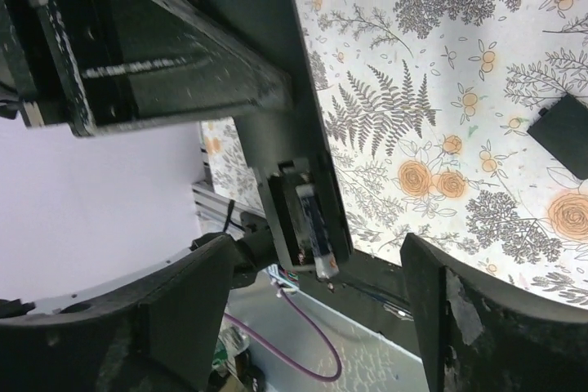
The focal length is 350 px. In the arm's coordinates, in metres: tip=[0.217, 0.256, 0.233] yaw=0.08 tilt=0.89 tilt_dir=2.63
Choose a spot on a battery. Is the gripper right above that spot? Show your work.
Battery: pixel (324, 257)
Spot straight below the gripper: (347, 228)
Offset right in the picture ≈ -0.004 m
Offset up in the picture ≈ -0.013 m
Picture right, in the arm's axes = (cos(yaw), sin(yaw)) = (cos(0.08), sin(0.08)) = (0.997, 0.080)
Picture up, in the arm's axes = (-sin(yaw), cos(yaw)) = (-0.080, 0.997)
Move = offset right × picture right + offset up × picture up = -0.004 × (0.997, 0.080) + (-0.013) × (-0.080, 0.997) = (-0.003, -0.013) m
New position = tip + move = (0.217, 0.256) + (-0.003, -0.013) = (0.214, 0.243) m
Length of the move = √((-0.003)² + (-0.013)²) = 0.013 m
Lined up (within 0.02 m)? 0.013 < 0.02, so yes
